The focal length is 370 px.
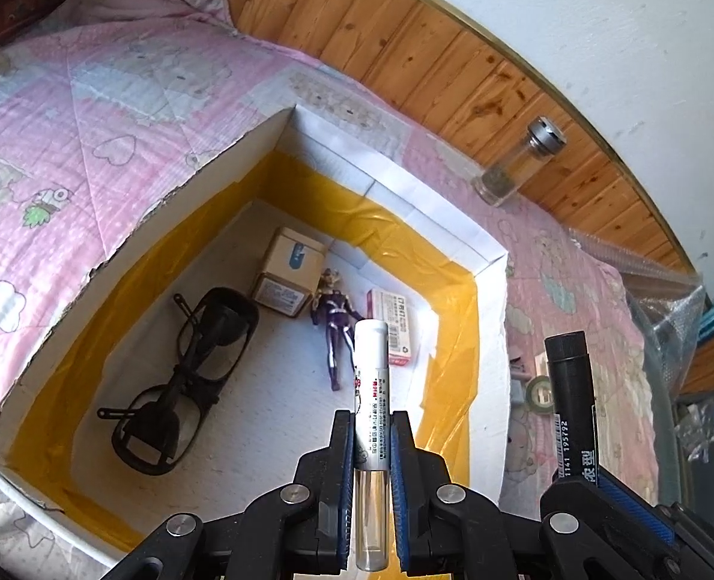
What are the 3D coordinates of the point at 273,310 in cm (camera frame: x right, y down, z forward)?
(-6.3, 1.5, 27.6)

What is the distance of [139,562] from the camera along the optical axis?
46 millimetres

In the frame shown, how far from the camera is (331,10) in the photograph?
46.7 cm

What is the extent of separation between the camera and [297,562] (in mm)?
58

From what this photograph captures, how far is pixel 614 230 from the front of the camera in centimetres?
55.3

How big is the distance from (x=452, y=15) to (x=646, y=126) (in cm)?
38.1

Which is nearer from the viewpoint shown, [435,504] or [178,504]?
[435,504]

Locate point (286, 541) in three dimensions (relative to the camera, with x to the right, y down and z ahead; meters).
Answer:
(-0.014, 0.049, 0.060)

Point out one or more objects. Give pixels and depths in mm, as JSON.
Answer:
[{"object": "white cylindrical marker", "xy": [370, 383], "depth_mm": 112}]

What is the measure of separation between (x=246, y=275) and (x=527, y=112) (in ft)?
1.788

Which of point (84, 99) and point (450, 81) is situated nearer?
point (84, 99)

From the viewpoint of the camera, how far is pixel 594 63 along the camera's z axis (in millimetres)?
446

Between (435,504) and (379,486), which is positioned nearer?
(435,504)

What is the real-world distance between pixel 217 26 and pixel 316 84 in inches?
7.87

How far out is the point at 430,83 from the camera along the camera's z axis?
59.4 cm

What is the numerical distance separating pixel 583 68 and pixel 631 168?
19.0 cm

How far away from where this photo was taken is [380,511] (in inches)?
3.67

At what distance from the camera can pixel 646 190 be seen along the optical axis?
0.492m
